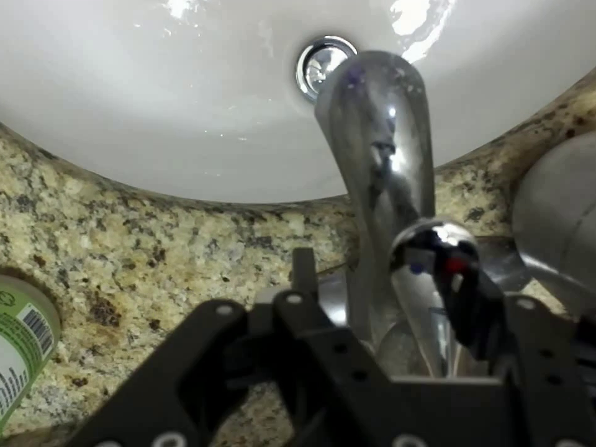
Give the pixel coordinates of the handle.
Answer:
[423,288]

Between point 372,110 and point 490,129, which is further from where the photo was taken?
point 490,129

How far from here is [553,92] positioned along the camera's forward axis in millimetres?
250

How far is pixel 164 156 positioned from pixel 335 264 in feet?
0.386

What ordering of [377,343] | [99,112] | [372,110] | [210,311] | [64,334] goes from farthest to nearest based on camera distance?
[64,334], [99,112], [377,343], [372,110], [210,311]

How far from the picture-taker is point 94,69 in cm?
24.2

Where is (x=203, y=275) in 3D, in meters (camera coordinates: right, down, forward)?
(-0.058, 0.032, 0.277)

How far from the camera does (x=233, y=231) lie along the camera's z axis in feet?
0.870

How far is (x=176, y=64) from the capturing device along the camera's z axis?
9.67 inches

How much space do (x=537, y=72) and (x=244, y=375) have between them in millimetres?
229

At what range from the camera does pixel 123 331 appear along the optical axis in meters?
0.294

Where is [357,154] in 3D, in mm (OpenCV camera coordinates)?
(22, -26, 171)

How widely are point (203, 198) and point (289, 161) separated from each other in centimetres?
5.5

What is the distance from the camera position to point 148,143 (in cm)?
25.7

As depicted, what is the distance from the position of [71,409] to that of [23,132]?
0.641 ft

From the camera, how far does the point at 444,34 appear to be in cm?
24.5

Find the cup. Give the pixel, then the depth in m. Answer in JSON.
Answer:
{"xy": [593, 211], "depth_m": 0.181}

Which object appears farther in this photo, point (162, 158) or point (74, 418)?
point (74, 418)

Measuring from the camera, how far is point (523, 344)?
0.099 metres
